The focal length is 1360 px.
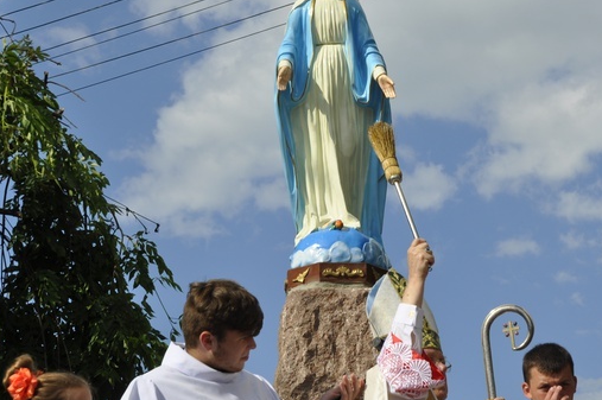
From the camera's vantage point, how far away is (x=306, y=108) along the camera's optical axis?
908 centimetres

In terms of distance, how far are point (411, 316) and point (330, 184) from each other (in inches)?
168

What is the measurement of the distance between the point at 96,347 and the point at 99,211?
1073 mm

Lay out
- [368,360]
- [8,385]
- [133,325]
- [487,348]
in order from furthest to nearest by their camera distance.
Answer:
[133,325] → [368,360] → [487,348] → [8,385]

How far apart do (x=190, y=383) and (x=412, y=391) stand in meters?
0.79

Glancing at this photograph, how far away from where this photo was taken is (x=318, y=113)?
9.06 m

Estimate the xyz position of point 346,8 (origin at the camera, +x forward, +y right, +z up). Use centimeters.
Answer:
(912, 30, 128)

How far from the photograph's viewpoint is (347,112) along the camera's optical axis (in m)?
9.06

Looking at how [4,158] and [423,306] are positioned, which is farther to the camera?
[4,158]

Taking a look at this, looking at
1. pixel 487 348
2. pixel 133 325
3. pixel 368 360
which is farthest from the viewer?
pixel 133 325

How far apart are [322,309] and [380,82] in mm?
1480

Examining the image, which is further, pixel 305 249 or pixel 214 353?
pixel 305 249

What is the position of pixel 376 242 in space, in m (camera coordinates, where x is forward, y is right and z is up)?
(8.64, 0.48, -0.27)

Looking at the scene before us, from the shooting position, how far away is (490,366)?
16.2 feet

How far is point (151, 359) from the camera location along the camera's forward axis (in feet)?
31.6

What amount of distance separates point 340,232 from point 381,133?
124 inches

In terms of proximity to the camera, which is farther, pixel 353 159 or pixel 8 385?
pixel 353 159

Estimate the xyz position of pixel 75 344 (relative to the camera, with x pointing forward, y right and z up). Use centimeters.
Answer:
(978, -161, -103)

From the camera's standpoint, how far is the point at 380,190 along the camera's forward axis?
9112 millimetres

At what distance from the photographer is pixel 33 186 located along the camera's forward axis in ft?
32.3

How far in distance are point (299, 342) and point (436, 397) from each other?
11.4 feet

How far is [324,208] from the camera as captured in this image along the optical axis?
8.92m

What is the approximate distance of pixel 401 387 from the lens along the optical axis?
4.68 m
